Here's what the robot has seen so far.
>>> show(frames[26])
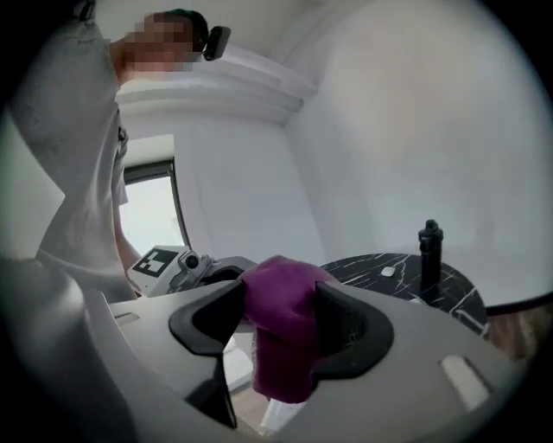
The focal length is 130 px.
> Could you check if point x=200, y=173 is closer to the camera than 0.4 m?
No
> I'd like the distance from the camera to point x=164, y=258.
0.144 m
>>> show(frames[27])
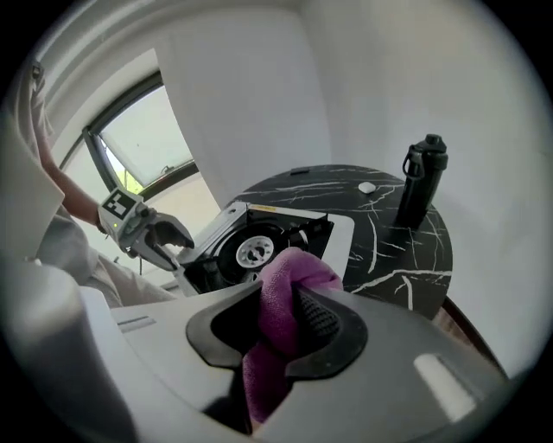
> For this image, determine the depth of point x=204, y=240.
0.272 m
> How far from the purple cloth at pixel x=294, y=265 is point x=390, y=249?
0.257 m
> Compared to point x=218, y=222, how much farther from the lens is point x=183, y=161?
0.713 m
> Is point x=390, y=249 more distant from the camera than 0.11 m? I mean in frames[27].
Yes
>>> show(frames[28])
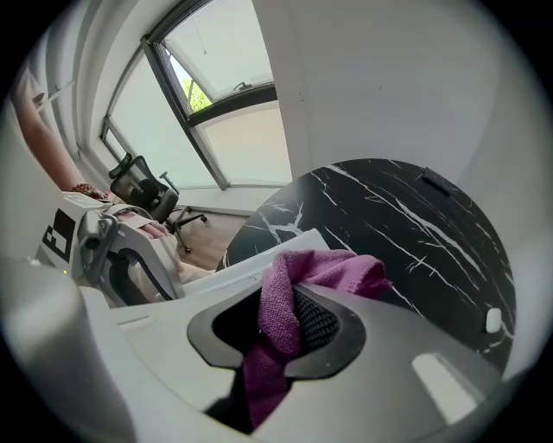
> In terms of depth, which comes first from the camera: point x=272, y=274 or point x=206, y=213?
Point x=272, y=274
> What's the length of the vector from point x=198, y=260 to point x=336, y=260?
1.264 m
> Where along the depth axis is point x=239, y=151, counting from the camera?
1.035 m
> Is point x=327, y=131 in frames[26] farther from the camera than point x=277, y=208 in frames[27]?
Yes
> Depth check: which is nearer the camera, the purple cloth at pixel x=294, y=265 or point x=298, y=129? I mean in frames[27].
The purple cloth at pixel x=294, y=265
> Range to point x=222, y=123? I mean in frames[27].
0.655 m
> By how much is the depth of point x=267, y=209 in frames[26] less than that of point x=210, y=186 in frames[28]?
0.515 m
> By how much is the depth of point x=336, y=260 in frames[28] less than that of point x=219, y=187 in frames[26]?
0.681 m
